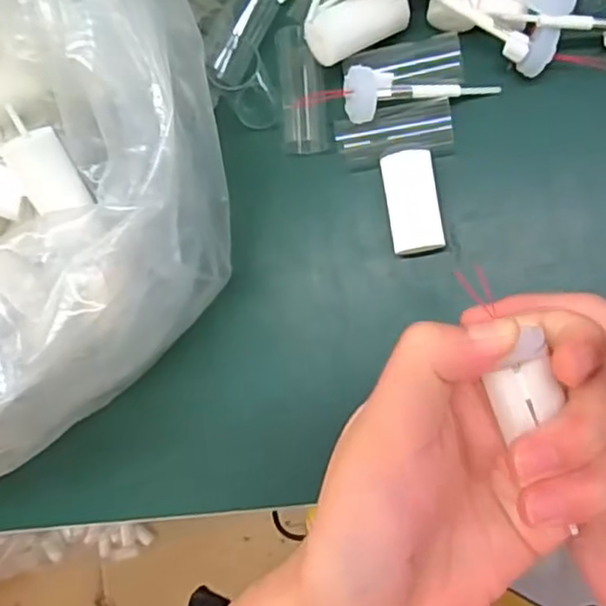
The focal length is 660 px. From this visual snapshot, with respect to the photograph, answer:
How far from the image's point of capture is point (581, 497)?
6.78 inches

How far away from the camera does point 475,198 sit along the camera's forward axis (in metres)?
0.278

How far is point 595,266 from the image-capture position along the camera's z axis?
26.0 cm

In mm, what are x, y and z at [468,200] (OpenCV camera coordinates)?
(72, -44, 279)

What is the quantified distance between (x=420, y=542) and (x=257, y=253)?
16.6cm

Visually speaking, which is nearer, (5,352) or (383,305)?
(5,352)

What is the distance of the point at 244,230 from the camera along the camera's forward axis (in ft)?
1.008

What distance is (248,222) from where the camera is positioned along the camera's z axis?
0.306 metres

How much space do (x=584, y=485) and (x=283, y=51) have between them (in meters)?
0.209

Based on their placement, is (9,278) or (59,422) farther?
(59,422)

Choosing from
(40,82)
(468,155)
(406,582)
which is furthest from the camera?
(468,155)

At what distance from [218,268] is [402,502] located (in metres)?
0.152

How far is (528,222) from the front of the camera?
0.887 feet

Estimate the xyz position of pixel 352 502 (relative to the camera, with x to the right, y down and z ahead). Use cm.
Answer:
(1.4, 5.3, 17.1)

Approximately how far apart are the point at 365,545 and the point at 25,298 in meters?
0.134

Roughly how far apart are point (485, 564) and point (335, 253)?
0.148 metres

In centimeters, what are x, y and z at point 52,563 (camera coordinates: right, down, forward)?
(-40.7, 43.0, 111.5)

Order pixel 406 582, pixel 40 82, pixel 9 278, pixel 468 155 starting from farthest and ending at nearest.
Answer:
pixel 468 155 → pixel 40 82 → pixel 9 278 → pixel 406 582

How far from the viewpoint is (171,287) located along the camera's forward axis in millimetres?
262

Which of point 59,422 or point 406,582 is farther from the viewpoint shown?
point 59,422

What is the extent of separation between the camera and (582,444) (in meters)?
0.168

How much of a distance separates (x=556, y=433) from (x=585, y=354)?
0.074ft

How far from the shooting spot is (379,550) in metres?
0.167
